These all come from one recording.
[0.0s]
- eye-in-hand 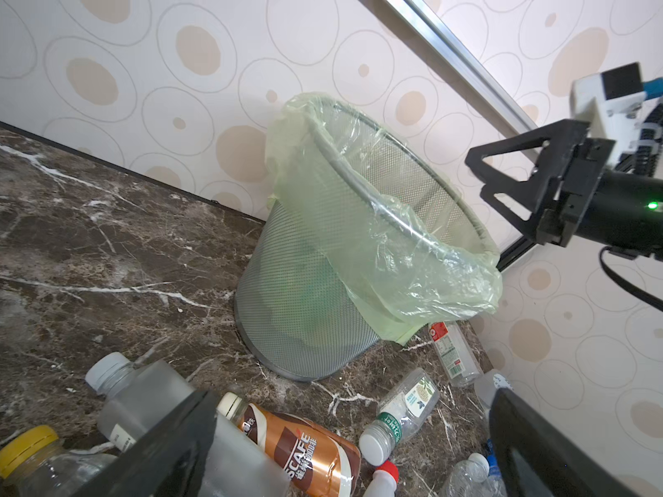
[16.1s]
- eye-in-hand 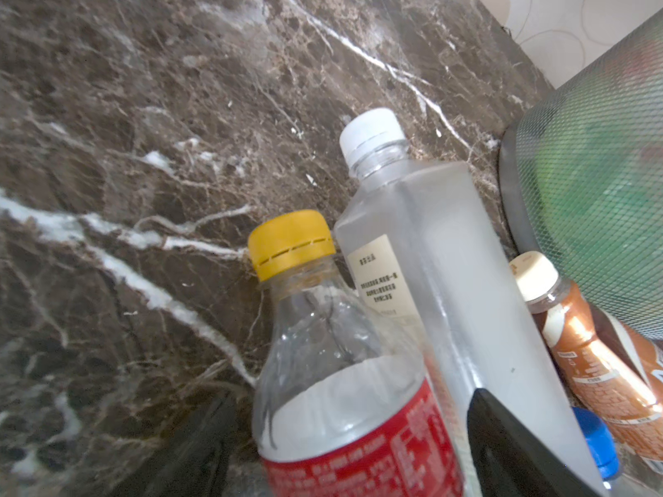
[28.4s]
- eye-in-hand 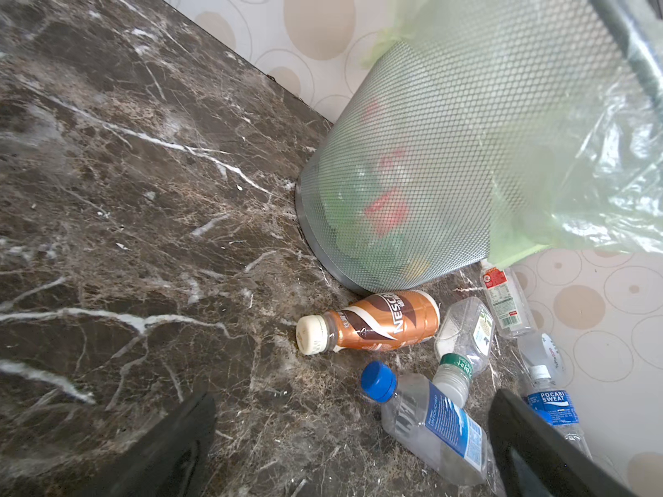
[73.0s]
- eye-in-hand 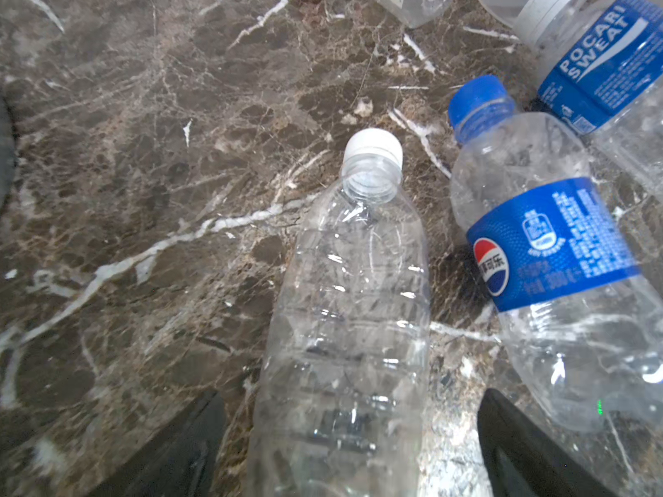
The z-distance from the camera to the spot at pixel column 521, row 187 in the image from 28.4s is 0.175m.
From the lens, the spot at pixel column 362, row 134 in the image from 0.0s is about 0.403m away.
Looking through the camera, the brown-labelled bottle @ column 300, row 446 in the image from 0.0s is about 0.294m away.
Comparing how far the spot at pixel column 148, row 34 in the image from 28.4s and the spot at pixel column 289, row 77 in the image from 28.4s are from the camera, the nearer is the spot at pixel column 148, row 34 in the image from 28.4s.
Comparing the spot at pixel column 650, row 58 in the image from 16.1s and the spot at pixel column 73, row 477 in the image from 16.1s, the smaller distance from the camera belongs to the spot at pixel column 73, row 477 in the image from 16.1s.
